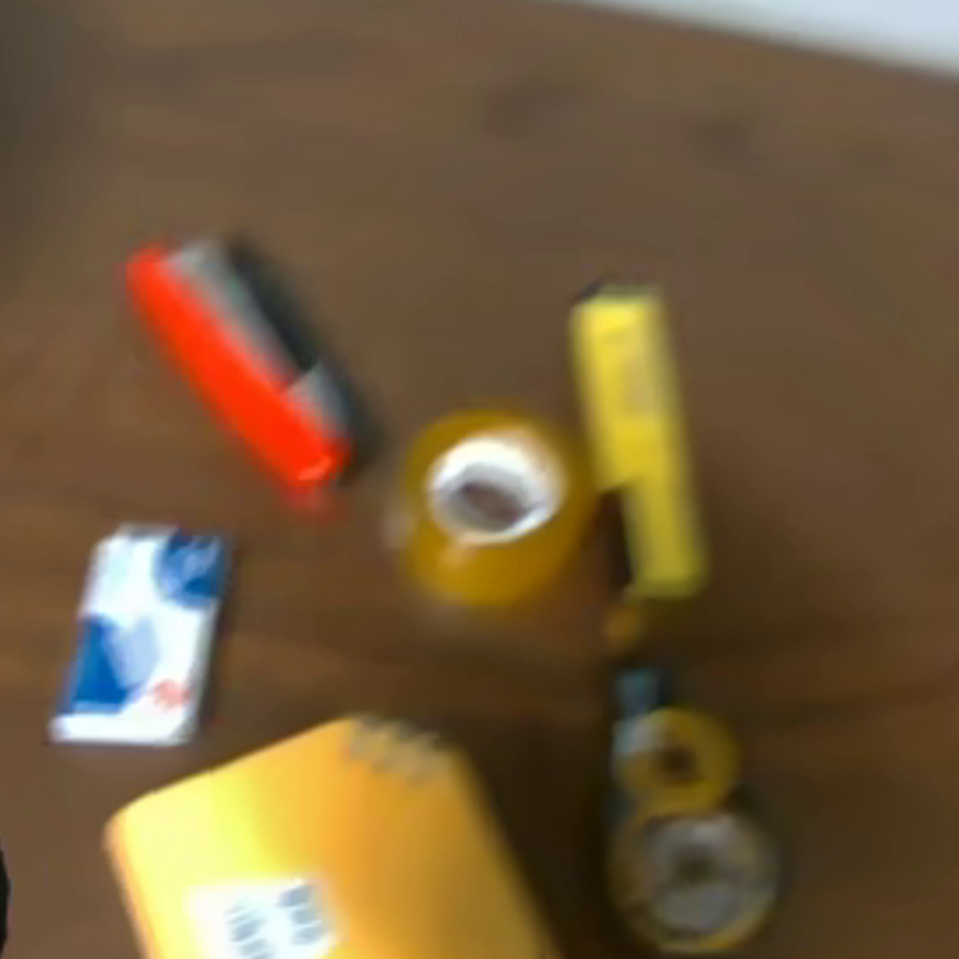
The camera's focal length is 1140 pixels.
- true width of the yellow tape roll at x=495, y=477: 5.3 cm
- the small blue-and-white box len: 5.7 cm
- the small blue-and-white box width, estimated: 3.2 cm
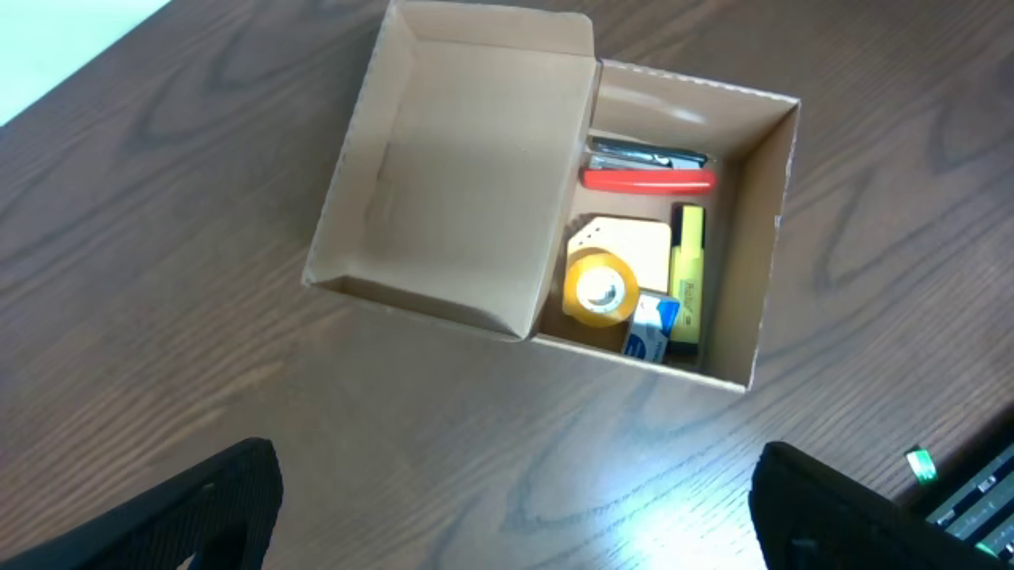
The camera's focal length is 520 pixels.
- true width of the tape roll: 5.6 cm
